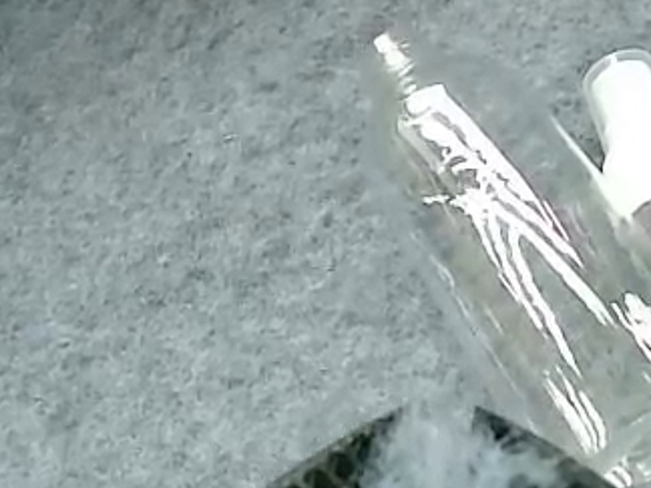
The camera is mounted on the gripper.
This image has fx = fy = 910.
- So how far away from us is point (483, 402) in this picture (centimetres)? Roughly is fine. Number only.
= 19
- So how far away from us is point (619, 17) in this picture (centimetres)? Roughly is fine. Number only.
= 22
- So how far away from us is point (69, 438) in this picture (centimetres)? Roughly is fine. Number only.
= 23
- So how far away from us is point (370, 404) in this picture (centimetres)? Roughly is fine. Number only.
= 20
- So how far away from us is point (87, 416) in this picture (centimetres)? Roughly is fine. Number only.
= 23
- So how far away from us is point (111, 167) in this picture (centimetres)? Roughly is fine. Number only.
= 27
